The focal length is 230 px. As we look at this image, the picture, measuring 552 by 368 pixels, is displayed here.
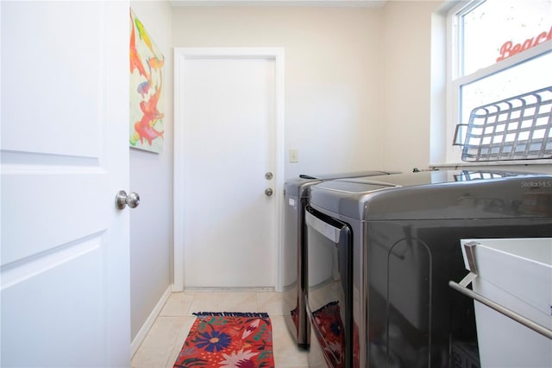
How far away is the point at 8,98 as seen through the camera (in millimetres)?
419

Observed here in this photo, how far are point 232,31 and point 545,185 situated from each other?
217cm

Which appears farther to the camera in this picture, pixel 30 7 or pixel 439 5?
pixel 439 5

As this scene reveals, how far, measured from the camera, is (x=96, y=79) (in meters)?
0.65

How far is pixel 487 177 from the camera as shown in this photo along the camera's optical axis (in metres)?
0.68

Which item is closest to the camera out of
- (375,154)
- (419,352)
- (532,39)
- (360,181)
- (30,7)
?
(30,7)

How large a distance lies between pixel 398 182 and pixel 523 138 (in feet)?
2.64

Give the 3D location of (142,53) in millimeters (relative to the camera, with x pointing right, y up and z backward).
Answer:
(-810, 789, -1396)

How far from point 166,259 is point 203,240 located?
0.32 meters

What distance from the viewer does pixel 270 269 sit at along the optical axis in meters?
2.01

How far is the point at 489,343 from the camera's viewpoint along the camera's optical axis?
528mm

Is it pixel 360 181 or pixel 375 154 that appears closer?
pixel 360 181

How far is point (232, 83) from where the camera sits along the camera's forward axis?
6.56 feet

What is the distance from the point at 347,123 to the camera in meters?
2.02

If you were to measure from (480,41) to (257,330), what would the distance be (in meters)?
2.21

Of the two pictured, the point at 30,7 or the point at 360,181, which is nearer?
the point at 30,7

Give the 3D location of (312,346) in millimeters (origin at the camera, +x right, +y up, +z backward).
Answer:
(172, -763, -1079)

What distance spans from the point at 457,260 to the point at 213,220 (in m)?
1.72

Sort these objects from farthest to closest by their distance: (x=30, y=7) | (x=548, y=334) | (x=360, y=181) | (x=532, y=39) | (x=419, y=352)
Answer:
(x=532, y=39) → (x=360, y=181) → (x=419, y=352) → (x=30, y=7) → (x=548, y=334)

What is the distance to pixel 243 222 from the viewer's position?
6.59 feet

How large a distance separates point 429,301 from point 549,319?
0.84ft

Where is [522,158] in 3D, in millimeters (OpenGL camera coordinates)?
(1071, 111, -1000)

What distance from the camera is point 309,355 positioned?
1.18 metres
